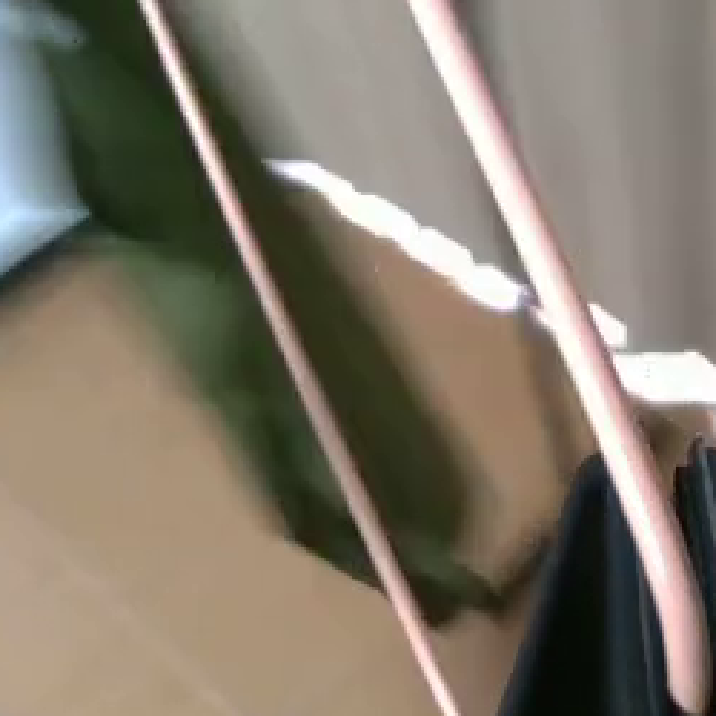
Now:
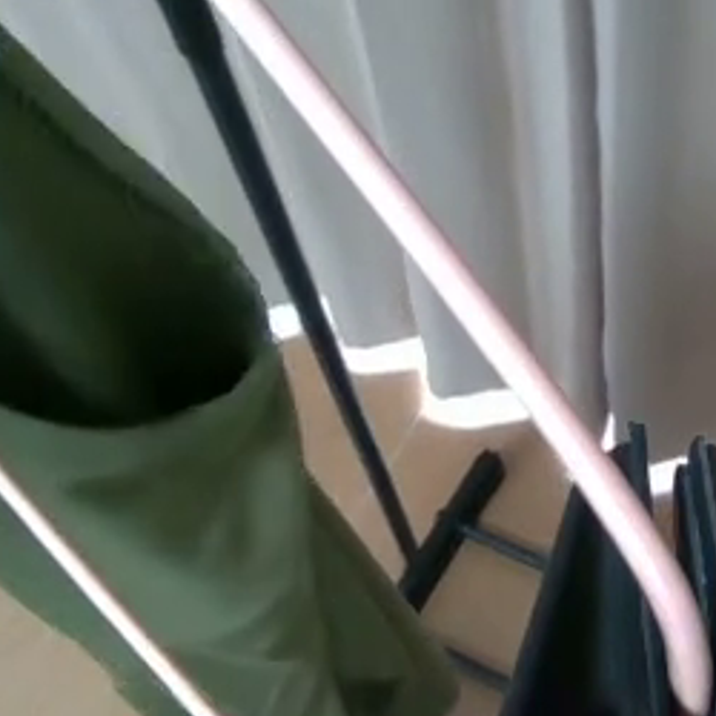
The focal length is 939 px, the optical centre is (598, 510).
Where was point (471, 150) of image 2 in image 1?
[650, 123]
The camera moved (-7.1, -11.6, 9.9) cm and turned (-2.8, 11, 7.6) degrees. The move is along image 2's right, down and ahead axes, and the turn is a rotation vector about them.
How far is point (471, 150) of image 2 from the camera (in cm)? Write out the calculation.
Match in image 1: (650, 123)
Lens distortion: small
Corrected for the turn = (650, 123) rotated by (2.8, -11, -7.6) degrees = (412, 71)
Shift in y = 71 - 150 = -79 px
Pixels from centre = 71 - 510 = -439 px
Depth = (focal length * move down - pixels from centre * move ahead) / shift = (939 * (-11.6) - (-439) * 9.9) / (-79) = (-10892.4 - (-4346.1)) / (-79) = -6546.3 / (-79) = 82.9 cm
